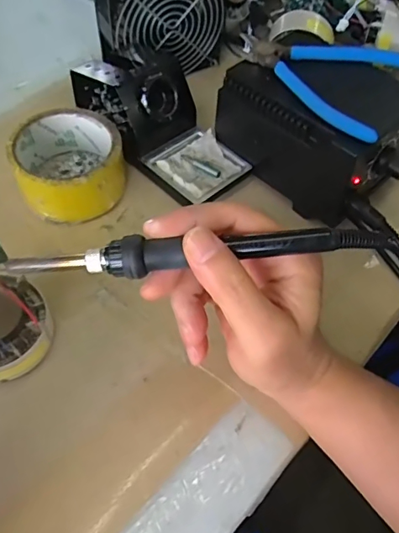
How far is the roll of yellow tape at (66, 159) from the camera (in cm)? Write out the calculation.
Edge pixels: (9, 162), (125, 163)
True size ~ 9.6 cm
Size in the image = sqrt((125 - 9)**2 + (163 - 162)**2) = 116 px
Focal length ~ 480 px
Depth = focal length * true size / size in the image = 480 * 9.6 / 116 = 39.7 cm
